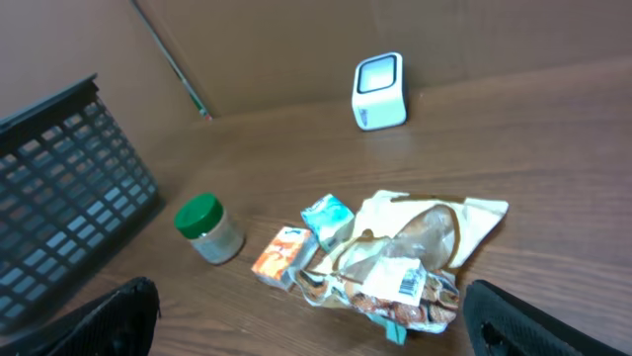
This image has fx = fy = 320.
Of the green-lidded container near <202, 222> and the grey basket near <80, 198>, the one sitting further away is the grey basket.
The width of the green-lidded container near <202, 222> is 61 mm.
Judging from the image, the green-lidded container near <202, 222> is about 98 mm long.
